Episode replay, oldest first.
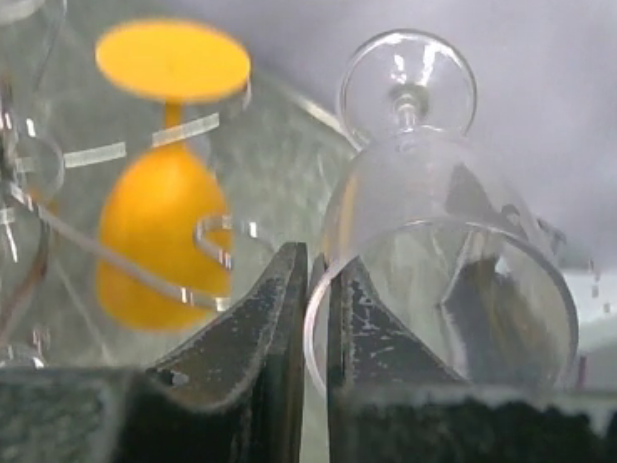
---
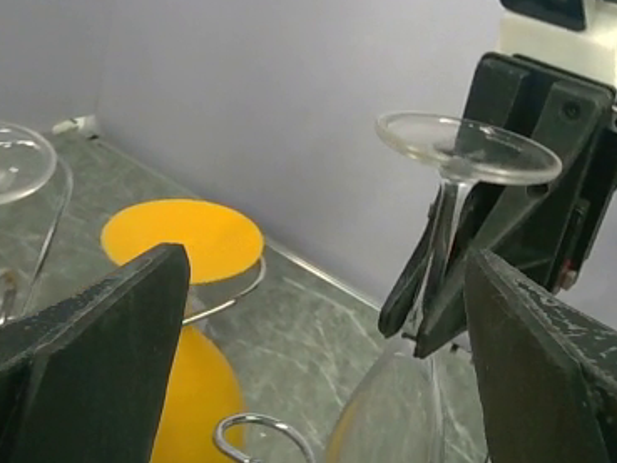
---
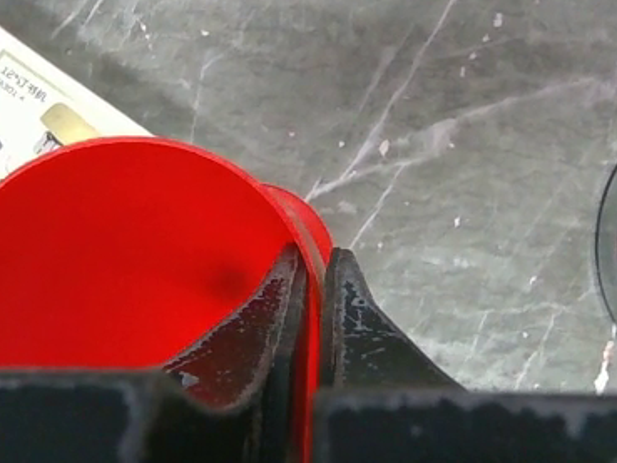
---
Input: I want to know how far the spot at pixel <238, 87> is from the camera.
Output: 29.2 centimetres.
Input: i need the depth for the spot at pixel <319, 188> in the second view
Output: 88.3 centimetres.
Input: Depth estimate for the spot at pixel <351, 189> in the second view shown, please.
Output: 86.2 centimetres.
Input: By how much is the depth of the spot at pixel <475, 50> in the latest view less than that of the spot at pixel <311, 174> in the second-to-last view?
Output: 58.2 centimetres.
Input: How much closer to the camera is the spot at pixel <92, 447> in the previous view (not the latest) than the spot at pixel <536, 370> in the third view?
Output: 20.6 centimetres.
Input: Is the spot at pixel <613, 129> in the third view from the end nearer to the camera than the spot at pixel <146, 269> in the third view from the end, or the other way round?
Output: The spot at pixel <146, 269> in the third view from the end.
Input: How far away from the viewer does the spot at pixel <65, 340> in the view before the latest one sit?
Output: 9.6 centimetres.
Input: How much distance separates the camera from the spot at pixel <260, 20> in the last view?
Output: 29.1 centimetres.
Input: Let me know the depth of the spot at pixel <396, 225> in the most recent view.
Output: 30.1 centimetres.
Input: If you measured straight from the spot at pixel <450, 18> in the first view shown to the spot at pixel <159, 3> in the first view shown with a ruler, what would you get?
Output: 41.4 centimetres.
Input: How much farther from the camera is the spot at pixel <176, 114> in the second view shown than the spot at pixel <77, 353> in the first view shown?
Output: 36.9 centimetres.
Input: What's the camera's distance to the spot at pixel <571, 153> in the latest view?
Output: 30.6 centimetres.
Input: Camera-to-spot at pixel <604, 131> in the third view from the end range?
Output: 75.2 centimetres.
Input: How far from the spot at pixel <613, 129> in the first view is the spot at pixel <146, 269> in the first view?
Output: 59.9 centimetres.
